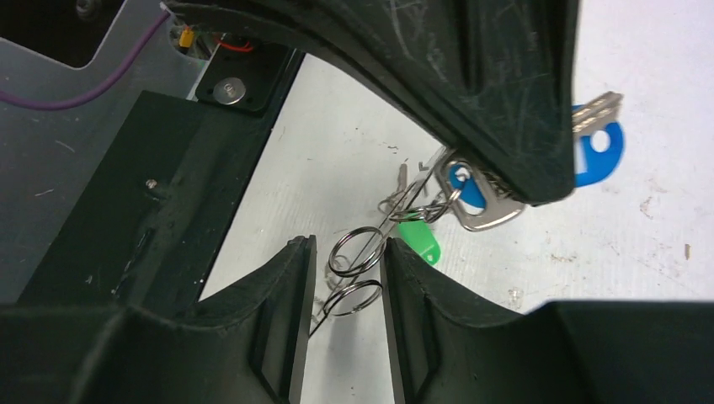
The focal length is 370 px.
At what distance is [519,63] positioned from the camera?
86 millimetres

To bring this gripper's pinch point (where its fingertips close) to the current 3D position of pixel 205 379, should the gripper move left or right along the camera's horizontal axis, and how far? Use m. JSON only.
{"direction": "left", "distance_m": 0.018}

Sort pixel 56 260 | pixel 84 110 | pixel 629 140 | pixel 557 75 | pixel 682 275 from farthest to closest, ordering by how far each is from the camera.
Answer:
pixel 84 110 → pixel 629 140 → pixel 56 260 → pixel 682 275 → pixel 557 75

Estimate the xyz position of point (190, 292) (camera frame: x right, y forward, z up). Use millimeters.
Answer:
(-125, 277, -69)

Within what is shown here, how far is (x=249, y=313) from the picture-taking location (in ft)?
0.234

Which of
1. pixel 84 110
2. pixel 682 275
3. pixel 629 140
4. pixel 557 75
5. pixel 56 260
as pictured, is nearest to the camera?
pixel 557 75

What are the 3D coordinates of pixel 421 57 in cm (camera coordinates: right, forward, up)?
(1.6, 8.4, 3.3)

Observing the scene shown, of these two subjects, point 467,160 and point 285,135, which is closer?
point 467,160

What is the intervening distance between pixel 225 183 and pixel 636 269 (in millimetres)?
330

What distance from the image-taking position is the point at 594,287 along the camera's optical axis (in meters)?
0.267

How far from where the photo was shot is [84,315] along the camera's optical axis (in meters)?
0.033

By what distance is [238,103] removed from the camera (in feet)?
1.087

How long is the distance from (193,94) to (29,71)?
0.586 feet

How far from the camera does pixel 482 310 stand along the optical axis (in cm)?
7.4

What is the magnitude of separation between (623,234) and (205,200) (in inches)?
13.18

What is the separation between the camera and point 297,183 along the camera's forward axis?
0.308m

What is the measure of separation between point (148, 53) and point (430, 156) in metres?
0.300

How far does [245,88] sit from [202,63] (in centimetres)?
6.3

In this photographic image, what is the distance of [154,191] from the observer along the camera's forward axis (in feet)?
1.009

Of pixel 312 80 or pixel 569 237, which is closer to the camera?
pixel 569 237

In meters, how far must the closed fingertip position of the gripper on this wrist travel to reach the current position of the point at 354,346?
0.139

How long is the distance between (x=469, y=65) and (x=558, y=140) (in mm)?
29

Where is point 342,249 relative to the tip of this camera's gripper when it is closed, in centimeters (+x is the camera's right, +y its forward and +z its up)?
(-0.6, 13.6, -1.9)

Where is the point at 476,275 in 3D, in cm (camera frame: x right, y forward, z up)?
(9.1, 27.4, -5.6)

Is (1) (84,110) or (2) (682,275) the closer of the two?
(2) (682,275)

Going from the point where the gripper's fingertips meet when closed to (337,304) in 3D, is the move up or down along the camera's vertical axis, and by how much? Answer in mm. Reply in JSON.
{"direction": "down", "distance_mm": 58}

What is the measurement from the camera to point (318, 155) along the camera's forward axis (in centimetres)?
31.7
